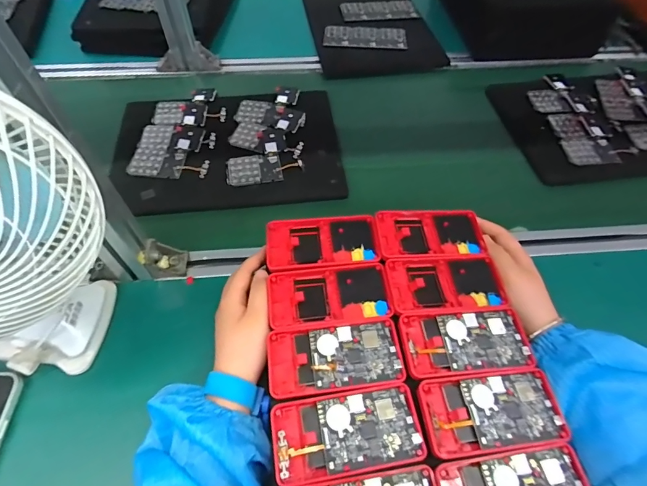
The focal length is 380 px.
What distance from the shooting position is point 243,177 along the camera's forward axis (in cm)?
56.5

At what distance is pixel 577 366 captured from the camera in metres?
0.34

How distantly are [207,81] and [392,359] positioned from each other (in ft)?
2.05

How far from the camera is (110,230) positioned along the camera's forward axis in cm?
39.9

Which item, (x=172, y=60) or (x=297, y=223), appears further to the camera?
(x=172, y=60)

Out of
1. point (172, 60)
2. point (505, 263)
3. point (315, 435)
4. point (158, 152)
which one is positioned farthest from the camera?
point (172, 60)

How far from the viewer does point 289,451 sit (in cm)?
31.2

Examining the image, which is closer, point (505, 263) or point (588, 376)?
point (588, 376)

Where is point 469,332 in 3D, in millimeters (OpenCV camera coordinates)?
(143, 88, 373)

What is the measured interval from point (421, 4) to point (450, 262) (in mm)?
835

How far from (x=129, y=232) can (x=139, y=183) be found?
6.28 inches

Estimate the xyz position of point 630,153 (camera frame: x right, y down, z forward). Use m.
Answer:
(0.491, -0.143, 0.610)

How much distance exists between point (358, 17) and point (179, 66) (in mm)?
401

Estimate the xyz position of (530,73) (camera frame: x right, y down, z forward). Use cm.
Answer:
(39.7, -32.6, 73.4)

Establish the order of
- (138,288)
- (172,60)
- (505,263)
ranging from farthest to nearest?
(172,60) → (138,288) → (505,263)

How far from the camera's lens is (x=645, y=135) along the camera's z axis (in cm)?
63.6

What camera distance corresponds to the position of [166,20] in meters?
0.65

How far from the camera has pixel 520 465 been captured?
311mm

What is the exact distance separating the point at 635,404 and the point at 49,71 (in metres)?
0.90

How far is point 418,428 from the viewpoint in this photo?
0.32 meters

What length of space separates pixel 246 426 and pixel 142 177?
39.8 cm

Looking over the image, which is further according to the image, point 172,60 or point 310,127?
point 172,60

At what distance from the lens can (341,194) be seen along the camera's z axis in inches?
21.90
